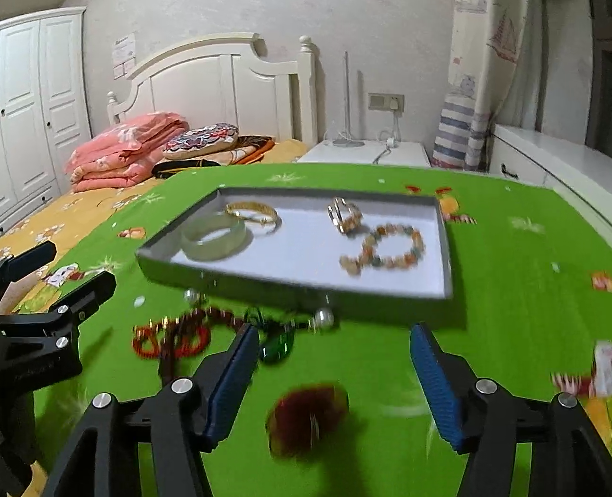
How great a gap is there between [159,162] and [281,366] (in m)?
1.342

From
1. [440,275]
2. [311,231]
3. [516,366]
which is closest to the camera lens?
[516,366]

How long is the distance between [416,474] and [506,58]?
0.994 m

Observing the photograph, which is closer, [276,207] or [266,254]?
[266,254]

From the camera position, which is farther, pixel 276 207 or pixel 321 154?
pixel 321 154

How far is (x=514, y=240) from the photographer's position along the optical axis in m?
0.271

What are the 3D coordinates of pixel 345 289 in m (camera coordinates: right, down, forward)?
(0.026, 0.027, 0.194)

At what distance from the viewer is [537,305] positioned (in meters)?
0.188

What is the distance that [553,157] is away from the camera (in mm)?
397

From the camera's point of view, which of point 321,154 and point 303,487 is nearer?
point 303,487

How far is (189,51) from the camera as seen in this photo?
1.296 m

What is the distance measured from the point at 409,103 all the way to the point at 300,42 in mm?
614

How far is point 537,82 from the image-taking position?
0.606m

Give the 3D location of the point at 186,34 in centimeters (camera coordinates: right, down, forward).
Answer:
(-74.5, -126.4, 129.2)

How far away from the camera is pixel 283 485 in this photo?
0.377ft

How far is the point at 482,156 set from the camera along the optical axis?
80.7 centimetres

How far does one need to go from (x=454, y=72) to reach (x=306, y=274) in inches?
42.88

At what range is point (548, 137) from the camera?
625mm

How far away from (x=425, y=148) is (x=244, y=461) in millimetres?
1474

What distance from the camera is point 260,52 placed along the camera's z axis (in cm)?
127.1

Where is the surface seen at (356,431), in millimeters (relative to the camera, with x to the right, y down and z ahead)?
(26, 102, 138)

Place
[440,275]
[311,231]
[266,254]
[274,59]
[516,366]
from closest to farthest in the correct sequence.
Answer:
[516,366], [440,275], [266,254], [311,231], [274,59]

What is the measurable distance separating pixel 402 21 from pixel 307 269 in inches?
54.36
